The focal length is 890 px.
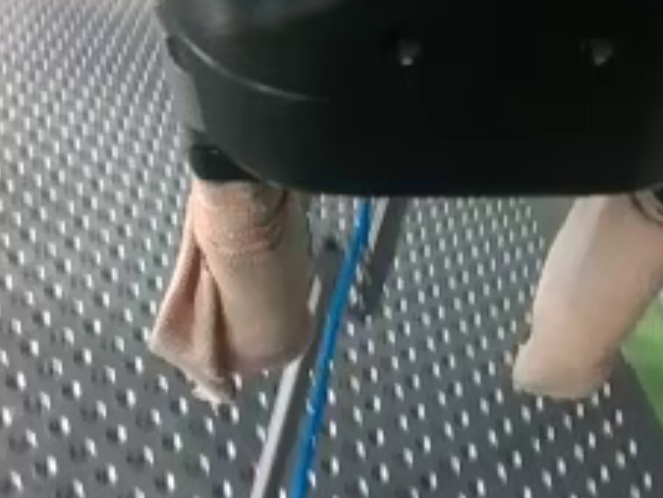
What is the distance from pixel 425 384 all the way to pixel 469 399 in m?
0.02

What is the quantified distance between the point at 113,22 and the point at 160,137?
191 mm

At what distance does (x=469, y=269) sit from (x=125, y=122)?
225 mm

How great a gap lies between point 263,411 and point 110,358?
0.214 feet

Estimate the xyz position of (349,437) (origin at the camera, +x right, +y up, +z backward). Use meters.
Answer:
(0.007, -0.076, -0.356)

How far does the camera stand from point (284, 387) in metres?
0.26

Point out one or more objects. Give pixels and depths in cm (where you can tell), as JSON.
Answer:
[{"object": "thin metal rod", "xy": [275, 458], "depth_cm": 26.6}, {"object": "blue cable", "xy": [328, 352]}]

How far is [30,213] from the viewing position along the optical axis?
44.0 centimetres

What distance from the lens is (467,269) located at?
49.6 cm

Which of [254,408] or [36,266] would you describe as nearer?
[254,408]

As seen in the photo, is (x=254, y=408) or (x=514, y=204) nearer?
(x=254, y=408)

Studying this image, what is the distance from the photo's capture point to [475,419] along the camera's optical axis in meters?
0.39

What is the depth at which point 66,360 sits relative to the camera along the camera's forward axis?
35.6 cm

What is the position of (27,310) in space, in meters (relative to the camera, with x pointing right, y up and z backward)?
(-0.125, -0.026, -0.376)

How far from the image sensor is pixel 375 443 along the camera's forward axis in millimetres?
356

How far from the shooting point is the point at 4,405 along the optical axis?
1.080 feet

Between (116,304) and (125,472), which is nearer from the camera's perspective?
(125,472)

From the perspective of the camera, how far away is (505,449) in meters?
0.37
